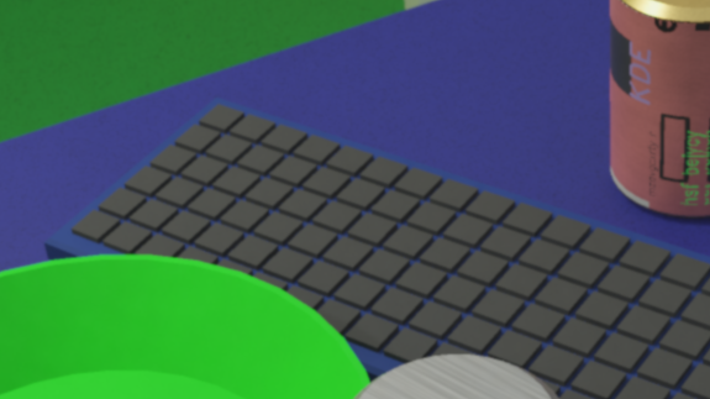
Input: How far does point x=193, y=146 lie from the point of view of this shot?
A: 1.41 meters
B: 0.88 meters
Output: B: 0.88 meters
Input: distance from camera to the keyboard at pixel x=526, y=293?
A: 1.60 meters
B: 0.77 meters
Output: B: 0.77 meters
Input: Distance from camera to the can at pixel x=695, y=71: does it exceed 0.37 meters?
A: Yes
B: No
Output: A: Yes
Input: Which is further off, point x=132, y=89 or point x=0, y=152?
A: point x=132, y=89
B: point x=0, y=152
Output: A: point x=132, y=89
